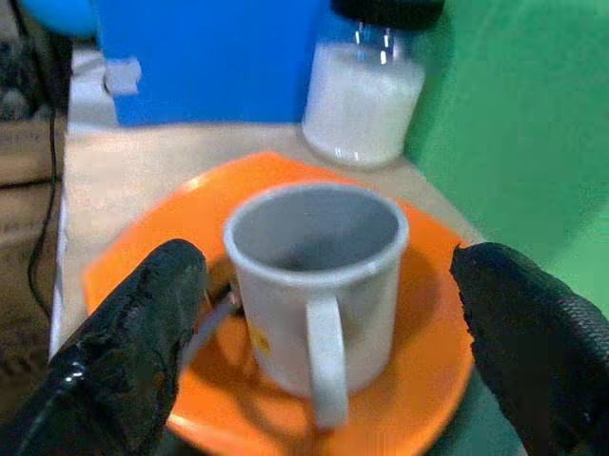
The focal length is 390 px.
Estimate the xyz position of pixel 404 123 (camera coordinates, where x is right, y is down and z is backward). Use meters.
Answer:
(0.093, -0.092, -0.358)

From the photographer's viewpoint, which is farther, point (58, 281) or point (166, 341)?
point (58, 281)

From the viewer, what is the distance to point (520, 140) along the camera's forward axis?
278 mm

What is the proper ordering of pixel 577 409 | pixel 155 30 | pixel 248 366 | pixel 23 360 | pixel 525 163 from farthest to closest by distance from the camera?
1. pixel 23 360
2. pixel 155 30
3. pixel 525 163
4. pixel 248 366
5. pixel 577 409

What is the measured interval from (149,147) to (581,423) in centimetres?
37.8

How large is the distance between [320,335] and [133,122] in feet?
1.105

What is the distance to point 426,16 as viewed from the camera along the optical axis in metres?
0.301

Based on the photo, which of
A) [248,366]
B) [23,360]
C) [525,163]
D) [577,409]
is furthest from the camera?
[23,360]

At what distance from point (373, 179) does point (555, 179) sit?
0.153 meters

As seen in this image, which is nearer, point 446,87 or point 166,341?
point 166,341

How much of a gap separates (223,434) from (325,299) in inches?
2.57

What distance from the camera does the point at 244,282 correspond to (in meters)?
0.168

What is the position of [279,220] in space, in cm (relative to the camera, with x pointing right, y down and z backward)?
(-1.3, -0.2, -21.1)

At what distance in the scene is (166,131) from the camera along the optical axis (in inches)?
15.53

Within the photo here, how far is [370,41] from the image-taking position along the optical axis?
12.02 inches

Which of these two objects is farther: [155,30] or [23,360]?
[23,360]

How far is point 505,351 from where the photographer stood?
3.11 inches

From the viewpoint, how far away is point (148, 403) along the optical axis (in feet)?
0.232

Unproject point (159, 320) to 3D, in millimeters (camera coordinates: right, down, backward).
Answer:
(-27, 18, -74)

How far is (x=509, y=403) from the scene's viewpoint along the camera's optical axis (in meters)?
0.079

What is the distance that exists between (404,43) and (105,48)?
26.2 centimetres

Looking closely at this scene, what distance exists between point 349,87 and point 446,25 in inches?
3.80

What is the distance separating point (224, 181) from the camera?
0.255 m
